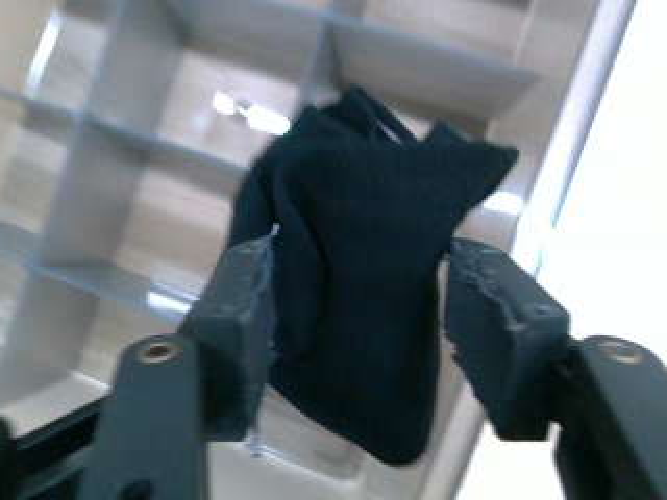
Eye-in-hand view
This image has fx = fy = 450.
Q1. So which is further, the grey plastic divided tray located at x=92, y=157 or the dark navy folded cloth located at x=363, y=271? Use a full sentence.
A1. When the grey plastic divided tray located at x=92, y=157 and the dark navy folded cloth located at x=363, y=271 are compared by camera distance, the farther is the grey plastic divided tray.

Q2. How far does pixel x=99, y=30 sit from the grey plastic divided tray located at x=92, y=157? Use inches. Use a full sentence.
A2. Going straight from the grey plastic divided tray located at x=92, y=157 to pixel x=99, y=30 covers 3.3 inches.

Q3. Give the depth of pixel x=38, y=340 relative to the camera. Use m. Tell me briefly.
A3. In camera coordinates, pixel x=38, y=340 has a depth of 0.180 meters.

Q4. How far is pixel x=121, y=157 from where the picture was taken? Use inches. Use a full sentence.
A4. From where the picture was taken, pixel x=121, y=157 is about 7.6 inches away.

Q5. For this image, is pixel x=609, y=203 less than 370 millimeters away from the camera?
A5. Yep.

